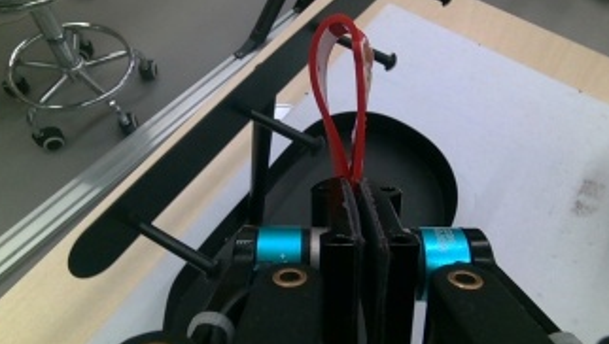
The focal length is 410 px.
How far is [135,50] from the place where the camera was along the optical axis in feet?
3.973

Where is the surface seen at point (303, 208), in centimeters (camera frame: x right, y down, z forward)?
(-0.1, 3.2, 35.8)

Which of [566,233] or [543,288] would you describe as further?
[566,233]

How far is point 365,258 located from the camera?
0.085m

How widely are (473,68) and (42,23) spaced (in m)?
0.997

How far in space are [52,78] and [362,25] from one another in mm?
1065

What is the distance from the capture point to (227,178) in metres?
0.390

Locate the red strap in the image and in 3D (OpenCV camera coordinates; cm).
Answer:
[341, 99], at (3.9, -7.6, 43.6)

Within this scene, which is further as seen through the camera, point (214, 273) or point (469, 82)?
point (469, 82)

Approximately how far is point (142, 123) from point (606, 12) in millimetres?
1833

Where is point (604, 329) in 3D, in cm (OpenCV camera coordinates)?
(24.7, 13.0, 32.4)

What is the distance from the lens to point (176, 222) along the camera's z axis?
1.195ft

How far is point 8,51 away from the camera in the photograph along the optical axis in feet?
4.183

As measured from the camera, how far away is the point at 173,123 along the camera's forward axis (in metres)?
1.183

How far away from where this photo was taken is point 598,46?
1549 mm

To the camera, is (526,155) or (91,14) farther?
(91,14)

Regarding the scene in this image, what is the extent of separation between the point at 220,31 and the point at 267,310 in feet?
4.773

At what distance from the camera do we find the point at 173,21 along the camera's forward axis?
4.624ft
